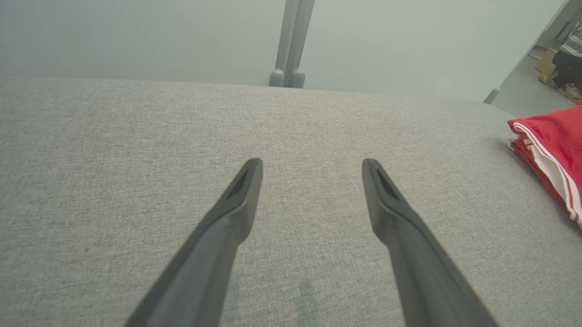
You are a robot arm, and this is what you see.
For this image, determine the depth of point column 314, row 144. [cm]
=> 26.0 cm
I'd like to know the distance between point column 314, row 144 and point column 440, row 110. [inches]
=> 11.1 in
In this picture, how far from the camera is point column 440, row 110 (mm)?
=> 408 mm
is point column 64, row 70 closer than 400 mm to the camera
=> no
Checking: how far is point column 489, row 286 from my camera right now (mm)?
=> 192 mm
